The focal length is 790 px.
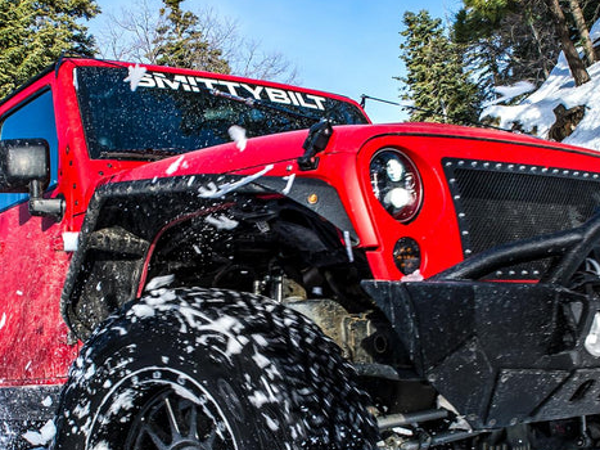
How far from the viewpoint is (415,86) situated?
122ft

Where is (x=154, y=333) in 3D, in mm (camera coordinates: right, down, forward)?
(-416, 311, 2231)

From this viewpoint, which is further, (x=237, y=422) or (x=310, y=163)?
(x=310, y=163)

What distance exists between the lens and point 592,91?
21.9 m

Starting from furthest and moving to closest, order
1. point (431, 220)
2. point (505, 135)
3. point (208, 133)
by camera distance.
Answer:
1. point (208, 133)
2. point (505, 135)
3. point (431, 220)

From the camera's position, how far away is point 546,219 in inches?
103

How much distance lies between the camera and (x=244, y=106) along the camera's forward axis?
3.90 meters

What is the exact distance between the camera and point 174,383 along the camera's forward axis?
2.16 metres

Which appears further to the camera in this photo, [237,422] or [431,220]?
[431,220]

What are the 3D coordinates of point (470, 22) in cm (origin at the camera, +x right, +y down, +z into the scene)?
(627, -741, 3026)

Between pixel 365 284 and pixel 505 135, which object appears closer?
pixel 365 284

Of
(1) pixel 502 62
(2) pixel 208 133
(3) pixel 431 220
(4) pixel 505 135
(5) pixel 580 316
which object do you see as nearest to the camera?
(5) pixel 580 316

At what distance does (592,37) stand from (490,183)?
35708 mm

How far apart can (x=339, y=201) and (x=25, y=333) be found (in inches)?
75.4

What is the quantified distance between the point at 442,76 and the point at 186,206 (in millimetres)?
35632

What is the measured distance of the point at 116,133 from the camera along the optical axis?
3.39 metres

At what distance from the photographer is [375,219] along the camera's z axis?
2217 millimetres

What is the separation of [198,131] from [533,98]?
25.0 m

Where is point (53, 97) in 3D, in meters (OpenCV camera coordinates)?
(-1.11, -0.57, 3.56)

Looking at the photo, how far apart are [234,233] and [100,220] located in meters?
0.59

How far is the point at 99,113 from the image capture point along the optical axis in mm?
3430

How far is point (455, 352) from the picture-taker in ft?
6.48

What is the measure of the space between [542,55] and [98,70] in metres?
40.9
